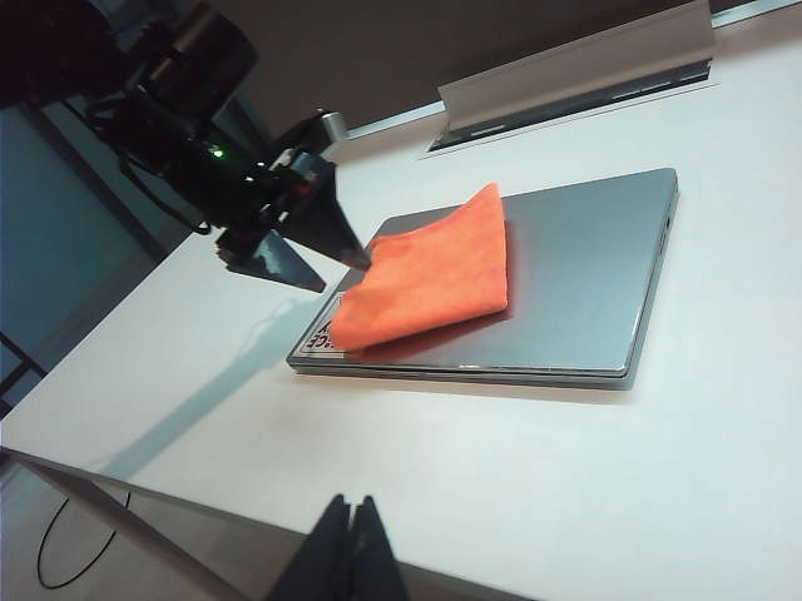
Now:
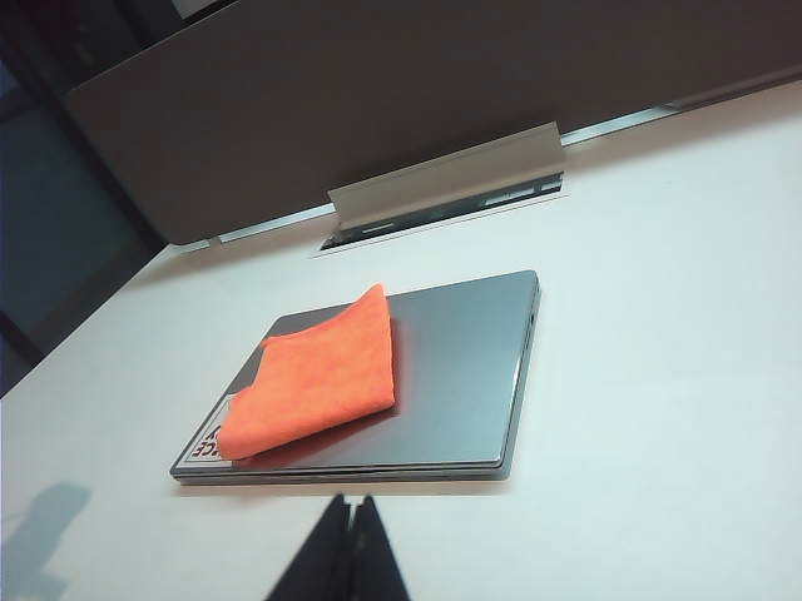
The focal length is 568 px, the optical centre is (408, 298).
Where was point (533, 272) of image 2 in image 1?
[672, 170]
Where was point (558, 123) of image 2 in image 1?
[709, 1]
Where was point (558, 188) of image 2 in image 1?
[704, 77]
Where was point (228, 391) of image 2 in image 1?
[339, 288]
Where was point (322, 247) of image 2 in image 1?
[430, 148]
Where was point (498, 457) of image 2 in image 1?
[622, 367]
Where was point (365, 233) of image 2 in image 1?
[474, 135]
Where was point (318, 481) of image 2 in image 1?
[428, 378]
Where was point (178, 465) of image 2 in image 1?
[294, 354]
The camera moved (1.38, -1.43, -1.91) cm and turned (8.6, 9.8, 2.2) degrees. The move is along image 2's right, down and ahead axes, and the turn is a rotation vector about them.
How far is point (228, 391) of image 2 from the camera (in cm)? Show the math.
Match in image 1: (339, 288)
Lens distortion: small
Corrected for the turn = (339, 288) rotated by (-8.6, -9.8, -2.2) degrees = (237, 380)
Parallax in y = 380 - 391 = -11 px
Pixels from centre = 380 - 298 = 82 px
Depth = (focal length × move down - pixels from centre × move ahead) / parallax = (568 × (-1.43) - 82 × (-1.91)) / (-11) = (-812.24 - (-156.62)) / (-11) = -655.62 / (-11) = 59.6 cm
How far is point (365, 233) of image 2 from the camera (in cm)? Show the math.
Match in image 1: (474, 135)
Lens distortion: small
Corrected for the turn = (474, 135) rotated by (-8.6, -9.8, -2.2) degrees = (371, 224)
Parallax in y = 224 - 233 = -9 px, too small to triangulate
Depth ≈ 86.9 cm
